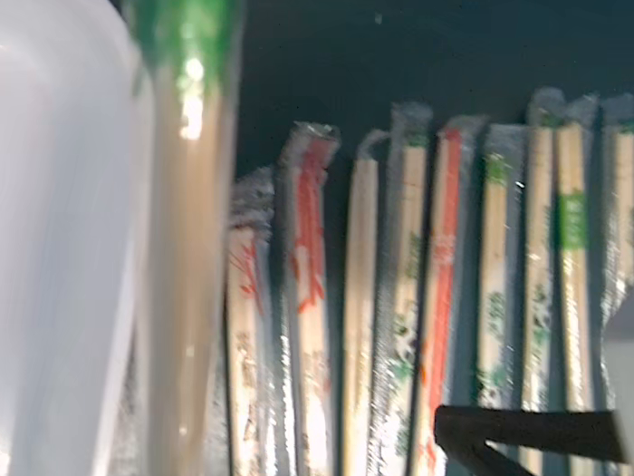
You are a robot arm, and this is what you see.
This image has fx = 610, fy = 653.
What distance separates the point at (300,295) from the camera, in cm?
26.6 cm

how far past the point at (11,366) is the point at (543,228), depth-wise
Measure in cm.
11.8 cm

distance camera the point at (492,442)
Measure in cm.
24.2 cm

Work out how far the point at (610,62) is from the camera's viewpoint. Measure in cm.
32.9 cm

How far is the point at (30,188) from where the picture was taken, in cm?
19.9 cm

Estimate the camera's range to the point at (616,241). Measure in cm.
35.7 cm

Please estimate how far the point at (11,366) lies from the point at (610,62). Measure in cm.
30.1 cm

